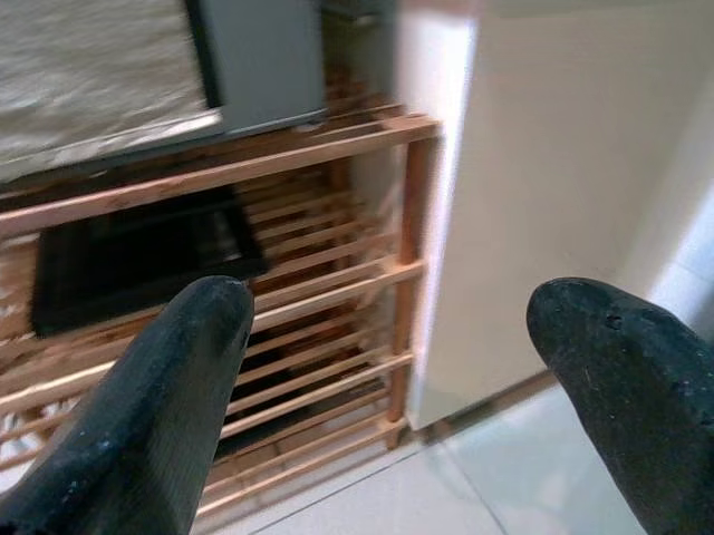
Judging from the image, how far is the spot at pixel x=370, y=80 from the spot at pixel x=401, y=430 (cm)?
About 61.4 cm.

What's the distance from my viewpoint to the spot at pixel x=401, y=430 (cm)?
That's 83.8 cm.

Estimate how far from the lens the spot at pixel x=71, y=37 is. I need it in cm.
29.9 cm from the camera.

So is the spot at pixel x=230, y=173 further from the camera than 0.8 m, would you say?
no

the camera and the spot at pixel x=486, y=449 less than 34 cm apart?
no

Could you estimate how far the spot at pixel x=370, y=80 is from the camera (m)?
The spot at pixel x=370, y=80 sits about 0.539 m away.

